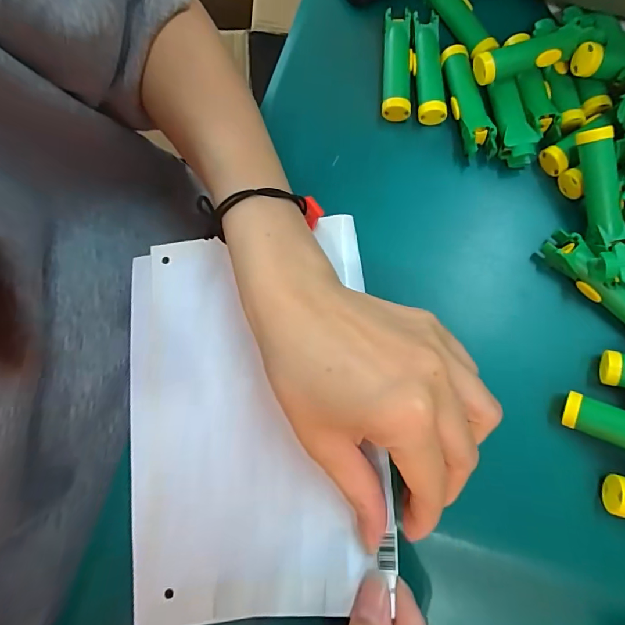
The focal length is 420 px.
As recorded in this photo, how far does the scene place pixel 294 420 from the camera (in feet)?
0.641

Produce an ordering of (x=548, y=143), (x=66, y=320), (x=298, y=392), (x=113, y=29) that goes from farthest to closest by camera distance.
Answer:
(x=66, y=320) → (x=548, y=143) → (x=113, y=29) → (x=298, y=392)

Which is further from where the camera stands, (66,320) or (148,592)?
(66,320)

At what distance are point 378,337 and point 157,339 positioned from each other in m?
0.152

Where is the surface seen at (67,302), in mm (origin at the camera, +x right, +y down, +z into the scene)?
(-162, -10, 309)

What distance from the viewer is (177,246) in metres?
0.286

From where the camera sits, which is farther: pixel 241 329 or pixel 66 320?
pixel 66 320

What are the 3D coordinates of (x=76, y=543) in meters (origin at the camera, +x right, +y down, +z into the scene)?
(-0.147, 0.144, 0.312)

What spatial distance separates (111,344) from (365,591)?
0.228 metres

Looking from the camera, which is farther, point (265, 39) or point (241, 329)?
point (265, 39)

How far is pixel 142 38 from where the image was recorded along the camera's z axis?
9.14 inches

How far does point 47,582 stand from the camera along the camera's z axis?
0.964 ft

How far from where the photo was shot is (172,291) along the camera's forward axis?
0.282 meters

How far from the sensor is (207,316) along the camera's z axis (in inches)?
10.74

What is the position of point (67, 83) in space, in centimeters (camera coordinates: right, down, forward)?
(-13.3, -12.8, 23.6)

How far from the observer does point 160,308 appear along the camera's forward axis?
0.923 feet

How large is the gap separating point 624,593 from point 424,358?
18.3 centimetres

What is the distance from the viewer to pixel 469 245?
28.3 centimetres

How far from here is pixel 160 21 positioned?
0.232 m

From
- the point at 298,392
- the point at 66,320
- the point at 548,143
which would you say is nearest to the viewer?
the point at 298,392

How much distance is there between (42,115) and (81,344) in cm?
14.8

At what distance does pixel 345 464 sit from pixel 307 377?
0.162ft

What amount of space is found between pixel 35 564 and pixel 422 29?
42.0cm
